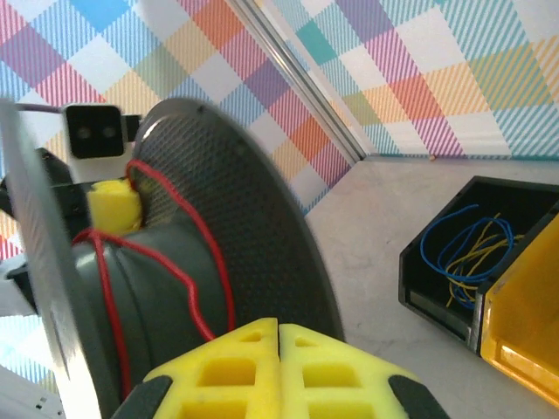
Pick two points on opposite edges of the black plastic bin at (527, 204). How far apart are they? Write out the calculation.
Real size ≈ 18.2 cm
Edge pixels: (430, 320), (508, 180)
Size in the image = sqrt((508 - 430)^2 + (320 - 180)^2) = 160 px
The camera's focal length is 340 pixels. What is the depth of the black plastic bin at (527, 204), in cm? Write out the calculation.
Depth = focal length * real size / size in the image = 340 * 18.2 / 160 = 38.7 cm
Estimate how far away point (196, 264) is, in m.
0.156
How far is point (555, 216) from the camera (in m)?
0.316
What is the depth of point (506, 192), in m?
0.392
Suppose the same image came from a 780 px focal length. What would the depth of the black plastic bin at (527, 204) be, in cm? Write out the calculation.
Depth = focal length * real size / size in the image = 780 * 18.2 / 160 = 88.7 cm
